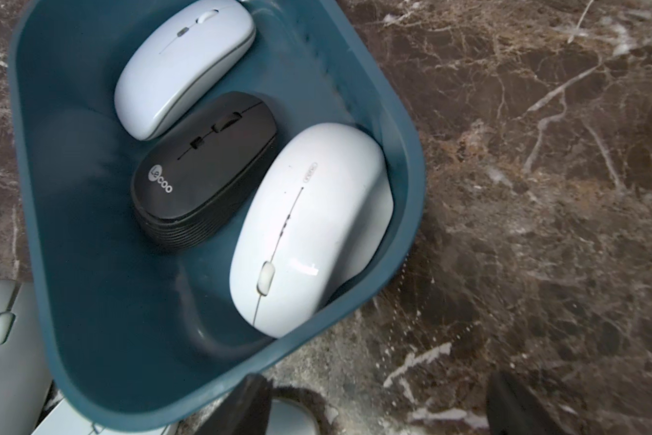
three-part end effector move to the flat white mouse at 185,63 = left by 12 cm, up by 7 cm, forward by 16 cm
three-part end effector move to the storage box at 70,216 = left by 15 cm, up by 1 cm, forward by 8 cm
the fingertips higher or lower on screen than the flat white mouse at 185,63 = lower
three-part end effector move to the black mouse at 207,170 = left by 9 cm, up by 2 cm, forward by 10 cm
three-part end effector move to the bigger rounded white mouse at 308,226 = left by 3 cm, up by 1 cm, forward by 7 cm
